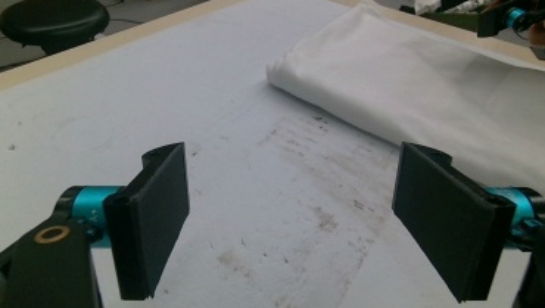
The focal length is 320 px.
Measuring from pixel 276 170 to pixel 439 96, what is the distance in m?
0.214

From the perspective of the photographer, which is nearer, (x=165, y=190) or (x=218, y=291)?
(x=165, y=190)

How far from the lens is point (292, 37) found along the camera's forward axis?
0.448 m

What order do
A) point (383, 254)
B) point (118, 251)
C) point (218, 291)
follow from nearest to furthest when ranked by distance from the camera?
point (118, 251) < point (218, 291) < point (383, 254)

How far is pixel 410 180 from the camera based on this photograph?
101 mm

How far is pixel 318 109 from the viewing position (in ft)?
1.075

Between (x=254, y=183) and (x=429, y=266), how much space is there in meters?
0.133

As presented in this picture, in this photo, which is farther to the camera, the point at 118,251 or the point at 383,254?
the point at 383,254

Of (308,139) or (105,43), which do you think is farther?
(105,43)

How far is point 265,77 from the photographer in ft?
1.199

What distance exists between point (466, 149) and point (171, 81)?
11.54 inches

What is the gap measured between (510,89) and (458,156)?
0.586 ft

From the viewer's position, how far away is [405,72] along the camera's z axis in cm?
38.4

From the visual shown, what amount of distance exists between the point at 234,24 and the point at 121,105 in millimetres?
233

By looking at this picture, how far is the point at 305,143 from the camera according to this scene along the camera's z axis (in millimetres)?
288

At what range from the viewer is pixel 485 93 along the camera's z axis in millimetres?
368

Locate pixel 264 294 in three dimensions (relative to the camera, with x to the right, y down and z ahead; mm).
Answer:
(-5, 83, 187)

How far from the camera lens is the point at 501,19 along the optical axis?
28.6 centimetres

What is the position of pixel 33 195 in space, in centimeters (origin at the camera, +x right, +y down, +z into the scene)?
(-17.3, 3.0, 22.4)

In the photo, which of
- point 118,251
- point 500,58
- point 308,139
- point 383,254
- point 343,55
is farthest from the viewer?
point 500,58

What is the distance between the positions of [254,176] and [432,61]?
30.5 centimetres

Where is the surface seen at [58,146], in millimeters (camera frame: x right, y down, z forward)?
(-179, -6, 261)

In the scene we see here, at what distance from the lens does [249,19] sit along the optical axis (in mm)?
483
